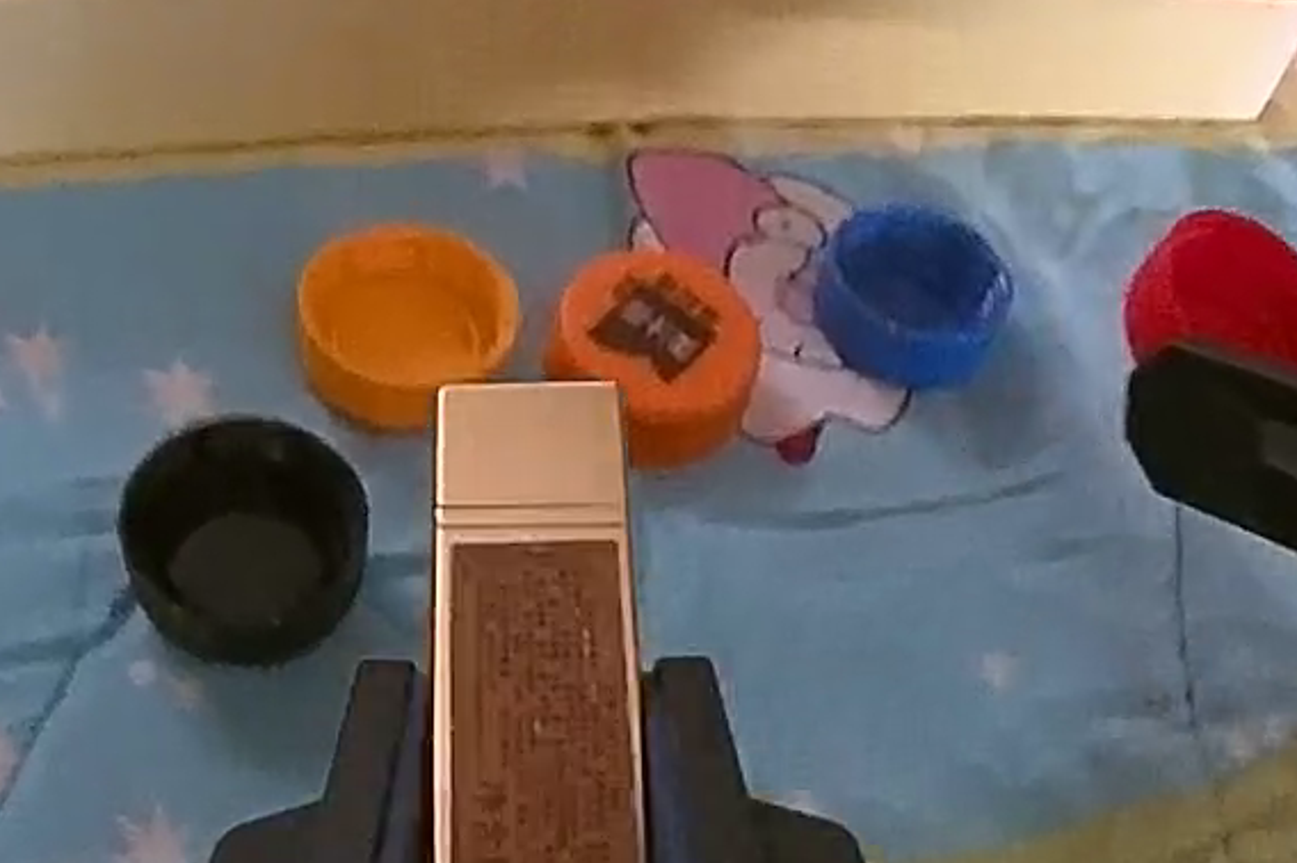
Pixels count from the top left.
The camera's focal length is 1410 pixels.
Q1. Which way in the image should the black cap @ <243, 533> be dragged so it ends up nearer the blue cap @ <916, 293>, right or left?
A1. Right.

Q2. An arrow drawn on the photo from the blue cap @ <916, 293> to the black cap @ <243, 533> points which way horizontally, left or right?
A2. Left.

